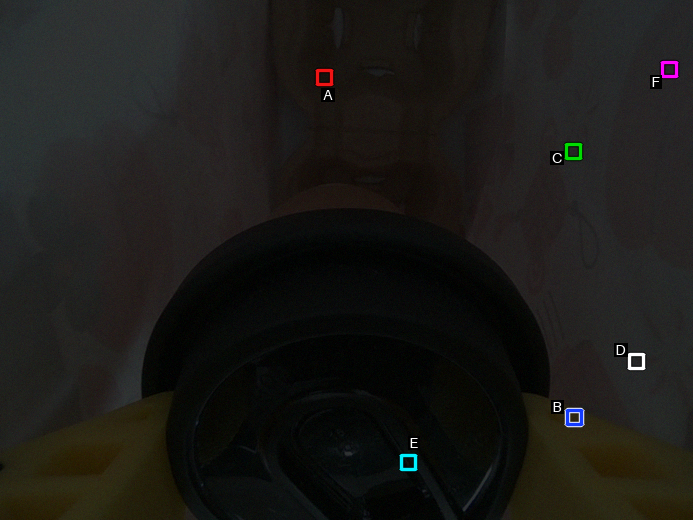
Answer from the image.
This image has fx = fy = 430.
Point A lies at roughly 10.1 in from the camera.
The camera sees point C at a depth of 5.5 in.
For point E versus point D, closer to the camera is point E.
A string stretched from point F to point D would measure 2.7 in.
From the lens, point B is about 3.1 in away.
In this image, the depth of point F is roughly 3.7 in.
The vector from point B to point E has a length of 1.3 in.
